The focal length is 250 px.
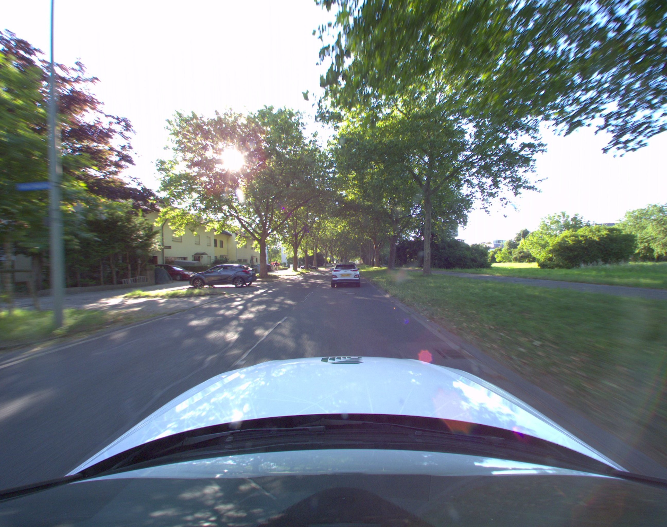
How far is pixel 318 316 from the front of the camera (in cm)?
715

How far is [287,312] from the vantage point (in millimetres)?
7900

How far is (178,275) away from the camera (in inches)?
941

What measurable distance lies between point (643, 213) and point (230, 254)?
362 ft

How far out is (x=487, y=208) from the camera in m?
18.2

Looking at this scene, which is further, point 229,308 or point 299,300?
point 299,300

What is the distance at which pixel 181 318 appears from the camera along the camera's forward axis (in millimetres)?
7174

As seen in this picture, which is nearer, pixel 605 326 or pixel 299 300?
pixel 605 326

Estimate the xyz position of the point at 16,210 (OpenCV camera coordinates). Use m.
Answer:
(-7.31, -1.15, 5.68)

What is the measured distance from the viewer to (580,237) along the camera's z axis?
34.2 meters

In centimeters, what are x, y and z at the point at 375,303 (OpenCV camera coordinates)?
(140, 153, 929)

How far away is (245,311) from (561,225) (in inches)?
3053

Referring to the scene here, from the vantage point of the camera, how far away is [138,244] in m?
16.6

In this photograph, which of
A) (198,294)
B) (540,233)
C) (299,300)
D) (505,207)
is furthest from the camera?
(540,233)

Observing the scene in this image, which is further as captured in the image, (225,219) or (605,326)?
(225,219)

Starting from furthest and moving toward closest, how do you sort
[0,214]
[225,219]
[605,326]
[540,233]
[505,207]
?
[540,233] → [225,219] → [505,207] → [0,214] → [605,326]

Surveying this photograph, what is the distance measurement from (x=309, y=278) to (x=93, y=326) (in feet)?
63.9

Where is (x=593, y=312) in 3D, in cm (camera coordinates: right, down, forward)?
(543, 106, 531)

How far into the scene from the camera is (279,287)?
16115mm

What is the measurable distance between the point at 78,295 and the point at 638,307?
2169 centimetres

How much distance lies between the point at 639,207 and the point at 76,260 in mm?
119629

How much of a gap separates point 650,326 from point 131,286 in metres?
23.1

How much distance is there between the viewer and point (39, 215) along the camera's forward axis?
6.58 meters
